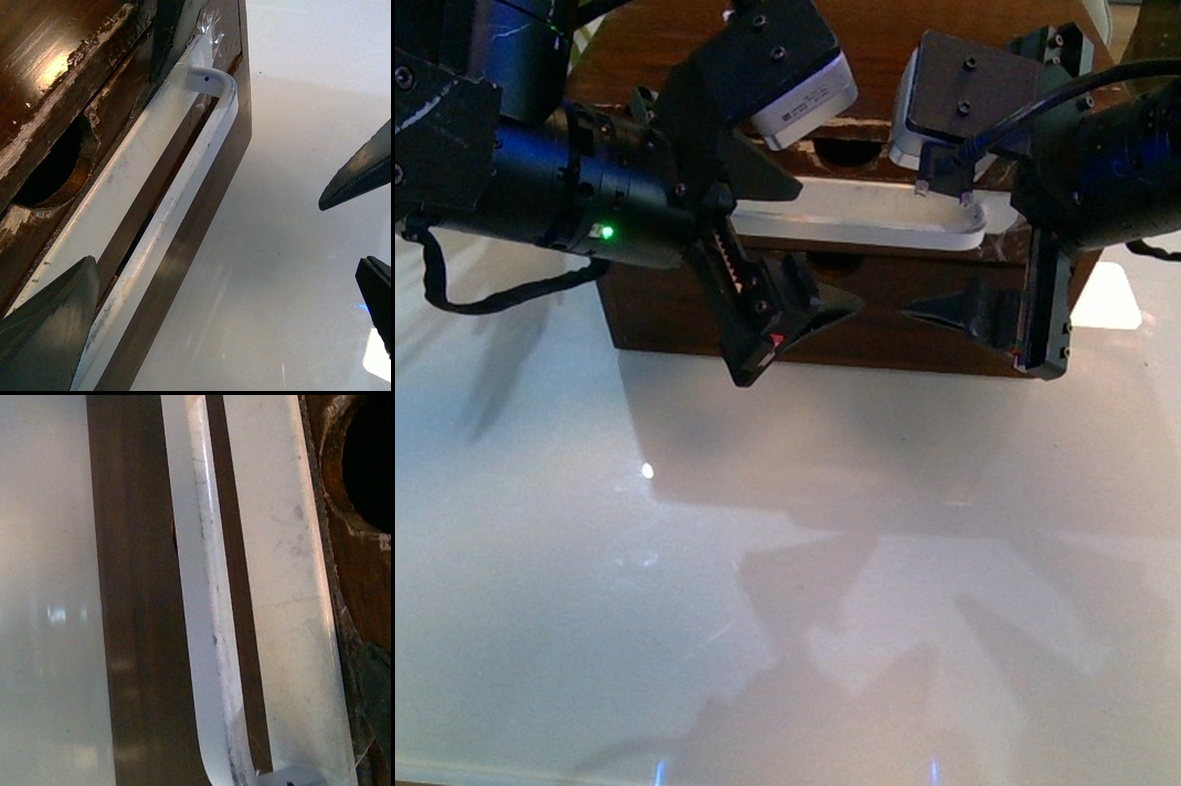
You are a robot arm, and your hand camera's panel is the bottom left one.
What vertical offset, in the gripper frame, lies between the handle at <193, 558> and the gripper's approach axis? Round it. Answer in a sentence.

In the tool frame, the up-or-down offset from the tool line to the handle at <193, 558> is 1 centimetre up.

